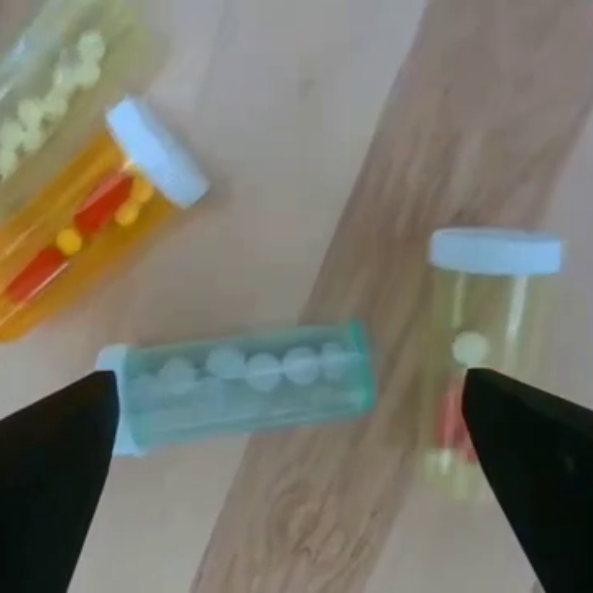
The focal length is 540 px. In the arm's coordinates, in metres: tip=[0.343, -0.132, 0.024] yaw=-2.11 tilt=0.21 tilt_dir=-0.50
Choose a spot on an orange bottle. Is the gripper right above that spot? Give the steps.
Orange bottle: pixel (121, 175)
Spot straight below the gripper: (291, 370)
Error right in the image: about -0.040 m
Error up in the image: about 0.047 m
Image right, in the arm's axes = (cos(yaw), sin(yaw)) = (cos(-2.11), sin(-2.11)) = (-0.513, -0.858)
Image up, in the arm's axes = (-sin(yaw), cos(yaw)) = (0.858, -0.513)
Move = error right * image right + error up * image up = -0.040 * (-0.513, -0.858) + 0.047 * (0.858, -0.513) = (0.061, 0.010) m
Goal = tip + move = (0.343, -0.132) + (0.061, 0.010) = (0.404, -0.122) m
Length of the move = sqrt(0.061^2 + 0.010^2) = 0.062 m
Lined up (within 0.02 m)? 0.062 >= 0.02, so no
